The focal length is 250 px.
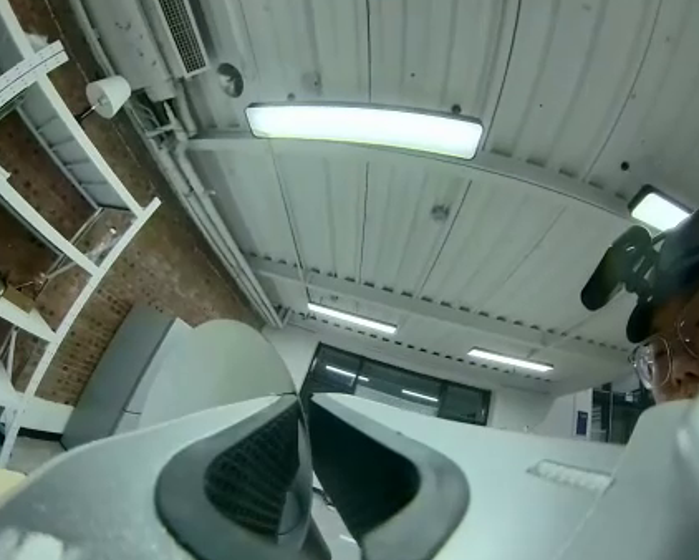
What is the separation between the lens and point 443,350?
4.047 meters

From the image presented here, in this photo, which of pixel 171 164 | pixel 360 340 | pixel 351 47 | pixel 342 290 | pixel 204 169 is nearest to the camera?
pixel 351 47

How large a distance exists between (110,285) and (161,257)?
0.573 metres

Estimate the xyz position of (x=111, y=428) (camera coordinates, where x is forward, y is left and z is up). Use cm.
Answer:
(112.0, 162.3, -110.2)

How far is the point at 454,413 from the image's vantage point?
4.125 m

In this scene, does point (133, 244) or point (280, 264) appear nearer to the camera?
point (133, 244)

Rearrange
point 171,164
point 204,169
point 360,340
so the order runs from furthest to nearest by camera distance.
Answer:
point 360,340 > point 204,169 > point 171,164

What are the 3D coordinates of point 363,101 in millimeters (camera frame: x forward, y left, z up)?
(1287, -119, 1032)

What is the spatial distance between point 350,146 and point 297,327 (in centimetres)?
388.1

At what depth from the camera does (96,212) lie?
44.87 inches

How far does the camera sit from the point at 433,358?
4.357 meters

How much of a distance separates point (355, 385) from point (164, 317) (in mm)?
3535

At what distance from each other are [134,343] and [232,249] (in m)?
1.338

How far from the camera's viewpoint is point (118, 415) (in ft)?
3.855

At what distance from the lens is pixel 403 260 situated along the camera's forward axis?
2.450 metres

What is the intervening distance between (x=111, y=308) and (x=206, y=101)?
184.5cm

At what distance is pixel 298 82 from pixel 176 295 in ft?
7.460

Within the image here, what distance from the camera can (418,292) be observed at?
2.815m

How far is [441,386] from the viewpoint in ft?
14.315

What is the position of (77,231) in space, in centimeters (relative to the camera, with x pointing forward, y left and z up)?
(105.3, 181.0, 33.4)

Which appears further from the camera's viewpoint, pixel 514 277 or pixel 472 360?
pixel 472 360

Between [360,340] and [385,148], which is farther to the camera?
[360,340]

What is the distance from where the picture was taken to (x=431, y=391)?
14.159 feet
